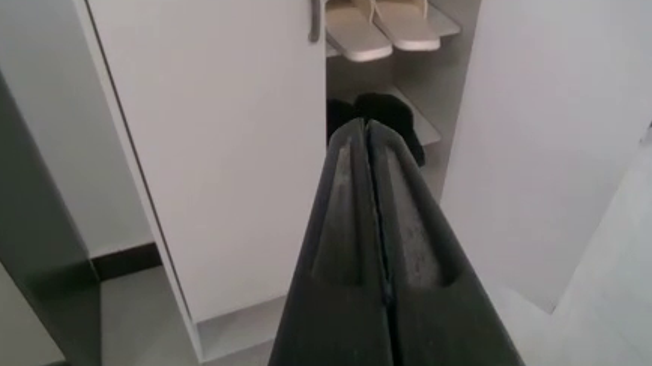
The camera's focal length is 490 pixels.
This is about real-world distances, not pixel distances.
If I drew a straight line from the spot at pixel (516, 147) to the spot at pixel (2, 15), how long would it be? ~66 centimetres
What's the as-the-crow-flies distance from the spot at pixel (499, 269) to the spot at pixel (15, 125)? Best guess: 71 centimetres.
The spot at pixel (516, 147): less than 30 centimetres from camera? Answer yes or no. No
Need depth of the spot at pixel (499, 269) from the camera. It's roughly 73 centimetres from the lens.
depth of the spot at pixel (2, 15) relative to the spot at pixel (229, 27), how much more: Around 14 centimetres, I think.
